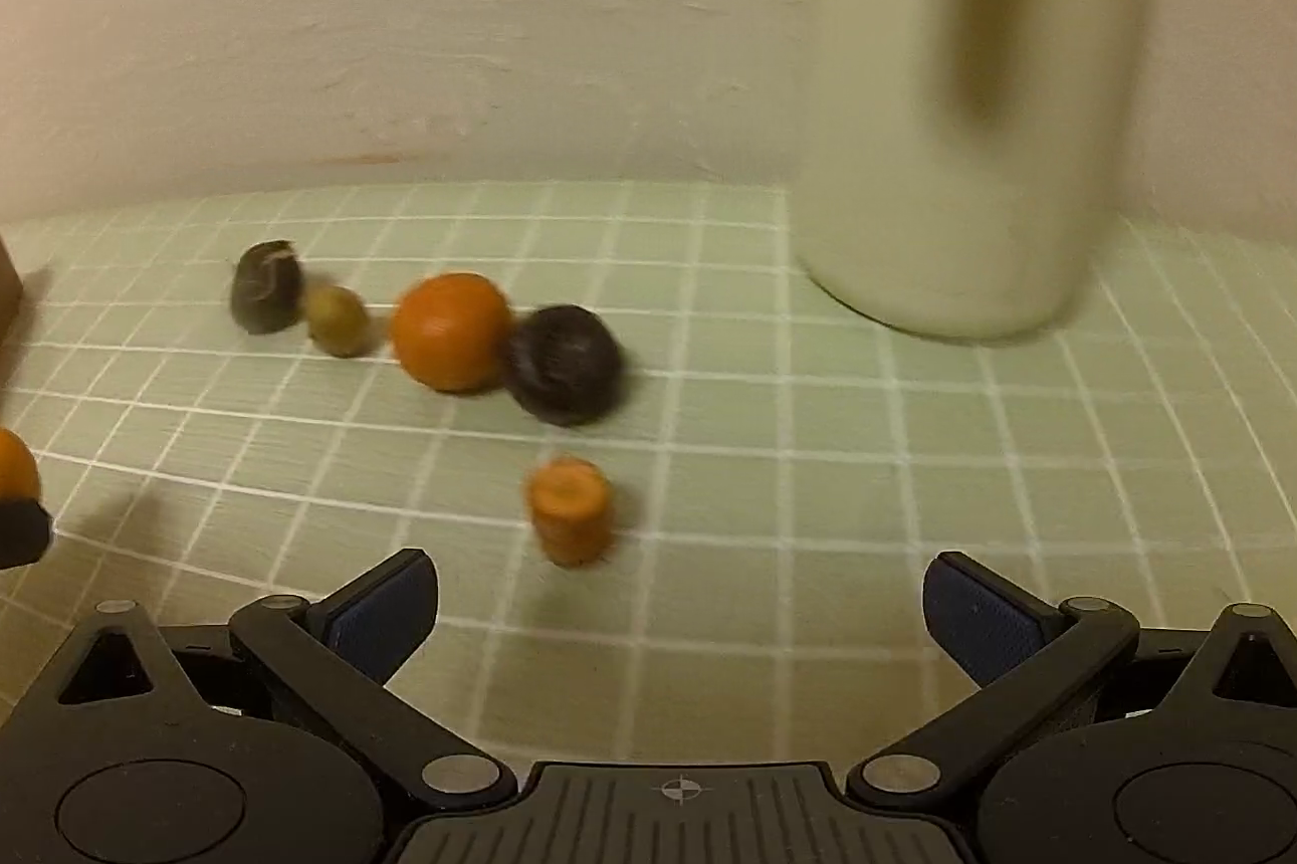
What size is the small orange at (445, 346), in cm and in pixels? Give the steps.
Real size: about 4.1 cm
Edge pixels: (436, 389), (462, 272)
Apparent size = sqrt((462 - 436)^2 + (389 - 272)^2) = 120 px
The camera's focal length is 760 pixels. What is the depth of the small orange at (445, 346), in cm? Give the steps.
Depth = focal length * real size / apparent size = 760 * 4.1 / 120 = 26.0 cm
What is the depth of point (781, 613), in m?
0.193
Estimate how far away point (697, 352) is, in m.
0.272
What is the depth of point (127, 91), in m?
0.373
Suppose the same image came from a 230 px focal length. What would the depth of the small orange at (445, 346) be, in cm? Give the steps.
Depth = focal length * real size / apparent size = 230 * 4.1 / 120 = 7.9 cm
